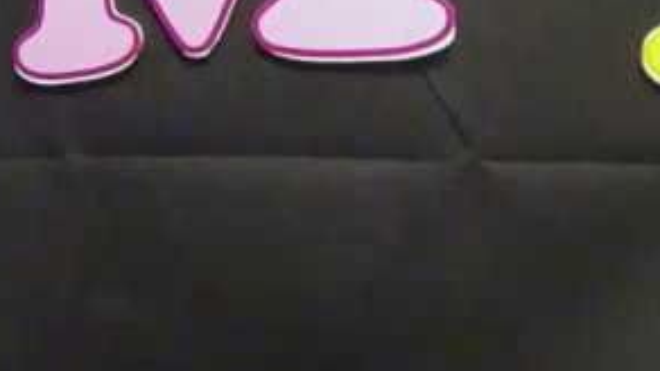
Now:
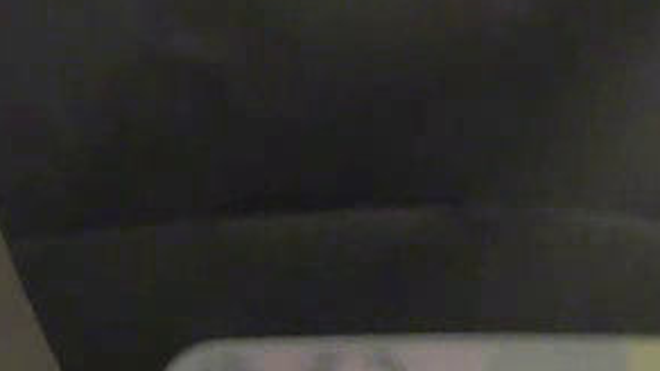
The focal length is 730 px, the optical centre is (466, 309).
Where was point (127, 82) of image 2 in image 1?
[42, 336]
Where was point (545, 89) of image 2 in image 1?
[504, 362]
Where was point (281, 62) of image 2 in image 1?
[209, 329]
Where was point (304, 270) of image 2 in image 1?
out of view
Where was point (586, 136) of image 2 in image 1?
out of view
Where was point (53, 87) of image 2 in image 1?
out of view
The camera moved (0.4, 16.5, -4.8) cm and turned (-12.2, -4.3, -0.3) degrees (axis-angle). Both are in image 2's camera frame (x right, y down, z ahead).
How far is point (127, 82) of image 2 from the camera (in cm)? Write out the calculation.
Match in image 1: (42, 336)
Lens distortion: too large to triangulate
Estimated depth ≈ 65.6 cm
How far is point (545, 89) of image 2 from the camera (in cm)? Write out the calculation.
Match in image 1: (504, 362)
Lens distortion: too large to triangulate
Estimated depth ≈ 68.3 cm
